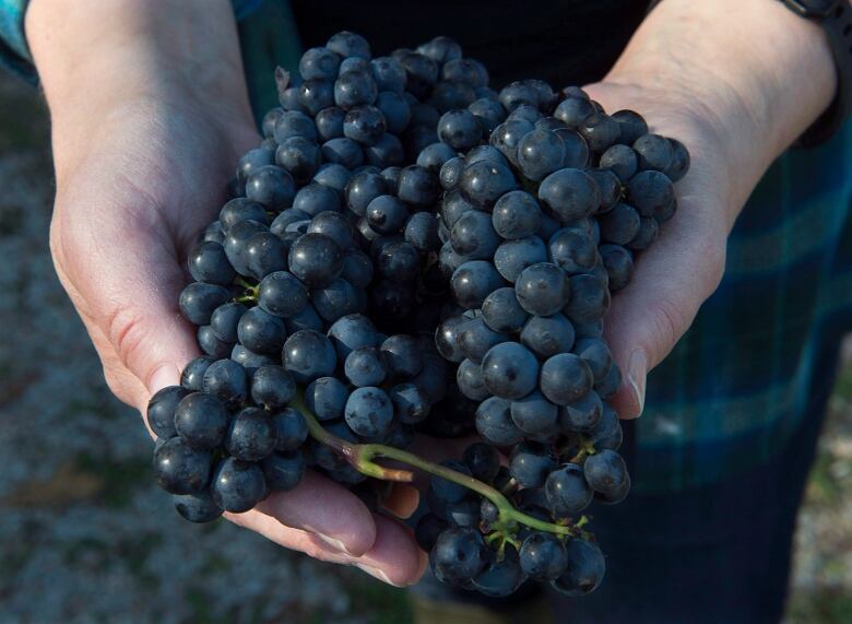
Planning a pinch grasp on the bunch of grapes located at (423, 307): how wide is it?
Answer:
12 cm
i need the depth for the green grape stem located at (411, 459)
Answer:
41 cm
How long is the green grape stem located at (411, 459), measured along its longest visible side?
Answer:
9 cm
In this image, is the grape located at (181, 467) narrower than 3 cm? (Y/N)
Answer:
Y
